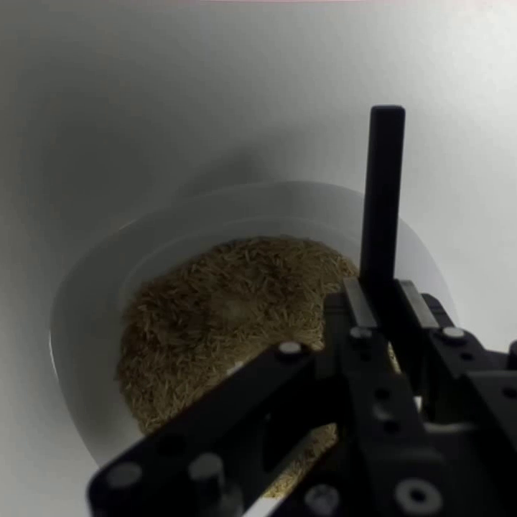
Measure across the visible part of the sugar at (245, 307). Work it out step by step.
True span ≈ 14.7 cm
Edge pixels: (118, 370), (347, 258)
Span in pixels = √((347 − 118)² + (370 − 258)²) = 255 px
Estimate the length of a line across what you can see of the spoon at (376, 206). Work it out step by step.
True span ≈ 1.1 cm
Edge pixels: (363, 206), (398, 208)
Span in pixels = √((398 − 363)² + (208 − 206)²) = 35 px
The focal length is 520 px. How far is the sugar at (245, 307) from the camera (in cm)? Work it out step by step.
Distance = focal length × true span ÷ span in pixels = 520 × 14.7 ÷ 255 = 30.0 cm
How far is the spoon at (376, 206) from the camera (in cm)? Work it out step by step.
Distance = focal length × true span ÷ span in pixels = 520 × 1.1 ÷ 35 = 16.3 cm
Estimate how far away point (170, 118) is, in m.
0.271
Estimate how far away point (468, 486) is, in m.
0.085
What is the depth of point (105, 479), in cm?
8.3
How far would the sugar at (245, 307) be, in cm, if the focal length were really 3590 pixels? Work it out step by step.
Distance = focal length × true span ÷ span in pixels = 3590 × 14.7 ÷ 255 = 207.0 cm
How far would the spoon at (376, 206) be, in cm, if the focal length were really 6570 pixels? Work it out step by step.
Distance = focal length × true span ÷ span in pixels = 6570 × 1.1 ÷ 35 = 206.5 cm
